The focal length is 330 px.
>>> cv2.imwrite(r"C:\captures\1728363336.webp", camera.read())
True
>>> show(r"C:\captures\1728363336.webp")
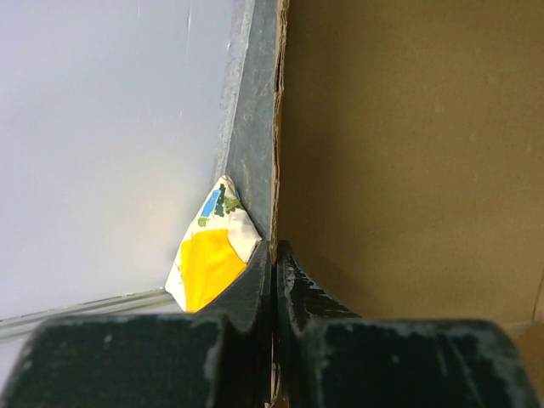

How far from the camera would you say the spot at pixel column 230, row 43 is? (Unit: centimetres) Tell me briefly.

Somewhere near 51.9 centimetres.

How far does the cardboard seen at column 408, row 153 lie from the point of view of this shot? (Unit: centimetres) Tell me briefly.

Looks like 18.5 centimetres.

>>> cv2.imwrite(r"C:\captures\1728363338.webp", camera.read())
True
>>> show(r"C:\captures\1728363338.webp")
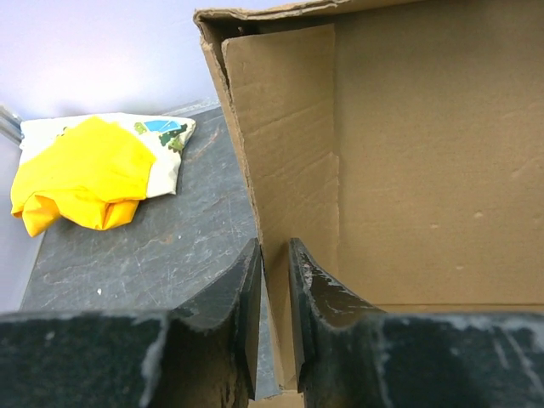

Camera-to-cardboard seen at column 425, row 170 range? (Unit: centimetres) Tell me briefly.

17.9 centimetres or so.

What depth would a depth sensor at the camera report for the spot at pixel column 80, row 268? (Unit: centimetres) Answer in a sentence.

That's 52.6 centimetres.

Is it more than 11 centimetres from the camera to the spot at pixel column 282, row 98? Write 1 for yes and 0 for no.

1

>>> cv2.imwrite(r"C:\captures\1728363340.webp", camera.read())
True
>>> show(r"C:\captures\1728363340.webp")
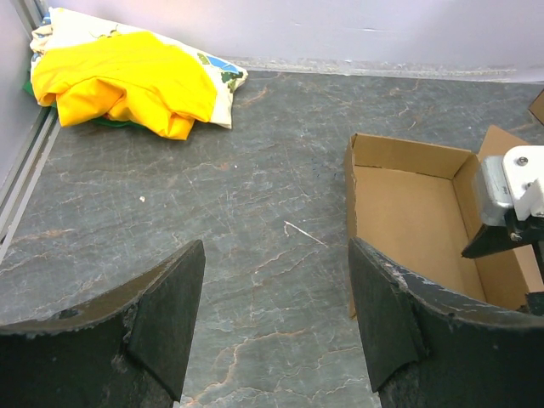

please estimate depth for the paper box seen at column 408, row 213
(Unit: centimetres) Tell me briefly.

Close to 49.1 centimetres.

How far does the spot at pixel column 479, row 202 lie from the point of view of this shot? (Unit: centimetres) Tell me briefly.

Roughly 21.2 centimetres from the viewpoint.

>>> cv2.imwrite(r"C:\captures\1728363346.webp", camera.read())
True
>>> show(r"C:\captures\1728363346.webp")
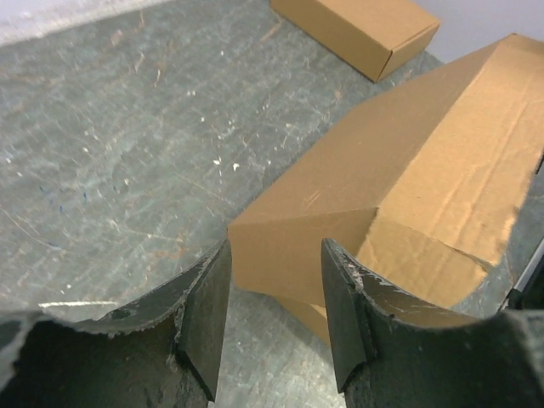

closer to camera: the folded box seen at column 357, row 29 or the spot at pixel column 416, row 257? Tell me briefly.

the spot at pixel column 416, row 257

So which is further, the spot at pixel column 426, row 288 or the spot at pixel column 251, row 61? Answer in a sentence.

The spot at pixel column 251, row 61 is deeper.

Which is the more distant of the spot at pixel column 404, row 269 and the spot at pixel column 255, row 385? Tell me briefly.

Probably the spot at pixel column 255, row 385.

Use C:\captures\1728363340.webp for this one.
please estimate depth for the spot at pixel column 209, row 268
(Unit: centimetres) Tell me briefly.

About 40.9 centimetres.

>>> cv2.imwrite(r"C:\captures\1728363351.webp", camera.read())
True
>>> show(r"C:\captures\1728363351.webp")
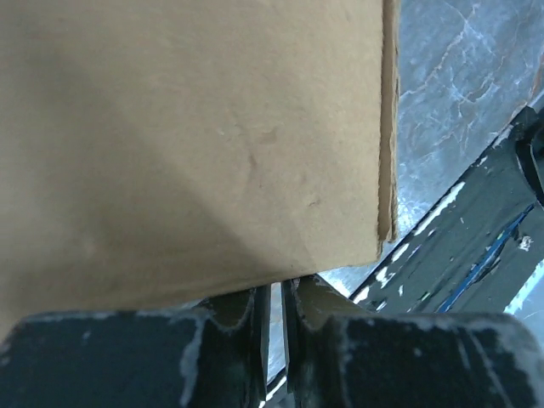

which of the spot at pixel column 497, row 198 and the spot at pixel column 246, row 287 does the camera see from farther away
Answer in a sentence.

The spot at pixel column 497, row 198 is deeper.

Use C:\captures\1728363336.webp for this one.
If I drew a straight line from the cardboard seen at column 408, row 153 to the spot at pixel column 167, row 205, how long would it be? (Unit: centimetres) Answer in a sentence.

It comes to 54.6 centimetres.

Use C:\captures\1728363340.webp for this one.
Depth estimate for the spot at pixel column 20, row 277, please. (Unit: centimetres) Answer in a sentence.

I'd say 38.0 centimetres.

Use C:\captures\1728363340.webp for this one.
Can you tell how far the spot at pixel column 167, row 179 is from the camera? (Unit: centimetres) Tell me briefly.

48.7 centimetres or so.

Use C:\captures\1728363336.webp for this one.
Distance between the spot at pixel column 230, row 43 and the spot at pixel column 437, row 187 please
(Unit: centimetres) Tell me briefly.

Around 44.0 centimetres.

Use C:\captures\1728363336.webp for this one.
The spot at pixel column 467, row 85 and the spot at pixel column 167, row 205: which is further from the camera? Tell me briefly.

Farther: the spot at pixel column 167, row 205

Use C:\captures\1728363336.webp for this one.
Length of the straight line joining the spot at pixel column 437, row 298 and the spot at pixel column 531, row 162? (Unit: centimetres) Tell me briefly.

Roughly 10.3 centimetres.

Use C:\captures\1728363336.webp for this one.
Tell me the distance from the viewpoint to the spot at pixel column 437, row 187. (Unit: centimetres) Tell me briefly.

Around 19.3 centimetres.

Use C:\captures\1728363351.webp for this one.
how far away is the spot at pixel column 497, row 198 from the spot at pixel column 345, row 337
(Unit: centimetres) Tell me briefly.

Looks like 23.5 centimetres.

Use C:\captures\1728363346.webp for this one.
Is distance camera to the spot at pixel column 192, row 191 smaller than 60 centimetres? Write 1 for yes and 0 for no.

1

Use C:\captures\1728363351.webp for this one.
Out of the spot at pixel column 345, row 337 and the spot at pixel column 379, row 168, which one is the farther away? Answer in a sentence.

The more distant is the spot at pixel column 379, row 168.

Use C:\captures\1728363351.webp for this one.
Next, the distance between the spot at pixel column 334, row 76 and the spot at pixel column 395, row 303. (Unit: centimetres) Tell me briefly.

Around 13.7 centimetres, point to point.

